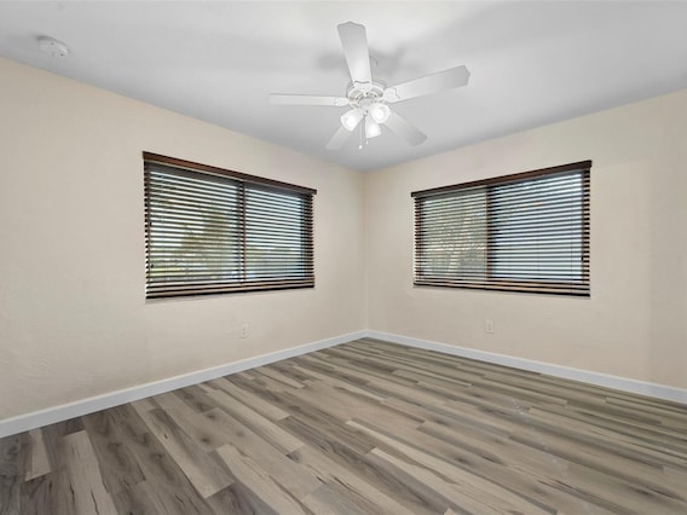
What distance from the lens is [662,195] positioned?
2.54 meters

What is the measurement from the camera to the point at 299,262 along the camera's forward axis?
3.96 m

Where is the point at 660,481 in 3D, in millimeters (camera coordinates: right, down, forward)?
(1563, 1104, 1591)

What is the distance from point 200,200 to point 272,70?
1.41 meters

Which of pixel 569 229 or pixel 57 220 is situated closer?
pixel 57 220

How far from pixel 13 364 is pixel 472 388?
10.8 feet

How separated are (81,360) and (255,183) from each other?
2116mm

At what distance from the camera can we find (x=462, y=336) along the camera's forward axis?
3694 mm

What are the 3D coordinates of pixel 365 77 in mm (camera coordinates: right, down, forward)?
(125, -993, 1814)

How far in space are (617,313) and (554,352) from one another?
62 cm

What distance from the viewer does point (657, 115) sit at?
2.55 metres

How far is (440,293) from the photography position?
12.8 feet

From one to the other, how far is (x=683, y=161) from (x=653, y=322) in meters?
1.26

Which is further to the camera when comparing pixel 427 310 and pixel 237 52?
pixel 427 310

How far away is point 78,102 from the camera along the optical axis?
239 cm

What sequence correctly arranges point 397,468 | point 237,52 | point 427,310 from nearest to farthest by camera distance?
point 397,468 → point 237,52 → point 427,310

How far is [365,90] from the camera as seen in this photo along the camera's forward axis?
191 cm

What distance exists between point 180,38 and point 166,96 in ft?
2.60

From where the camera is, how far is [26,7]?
1.72 m

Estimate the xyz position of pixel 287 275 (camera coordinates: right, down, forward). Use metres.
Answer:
(-0.65, 0.20, 3.82)

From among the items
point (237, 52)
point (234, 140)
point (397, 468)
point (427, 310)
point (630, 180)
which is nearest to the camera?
point (397, 468)

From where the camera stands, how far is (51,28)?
6.11 ft
